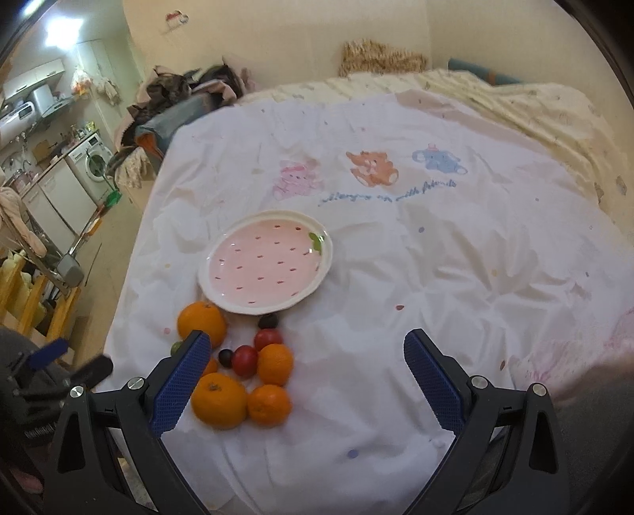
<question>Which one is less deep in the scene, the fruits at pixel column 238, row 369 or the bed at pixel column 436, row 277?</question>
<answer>The nearer one is the fruits.</answer>
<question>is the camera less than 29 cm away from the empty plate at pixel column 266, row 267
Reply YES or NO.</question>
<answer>NO</answer>
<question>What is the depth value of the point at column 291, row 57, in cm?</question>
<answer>Its depth is about 116.5 cm.</answer>
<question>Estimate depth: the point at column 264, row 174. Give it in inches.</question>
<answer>About 20.1 in.</answer>
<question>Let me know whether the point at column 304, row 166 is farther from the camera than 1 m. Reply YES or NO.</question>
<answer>NO</answer>
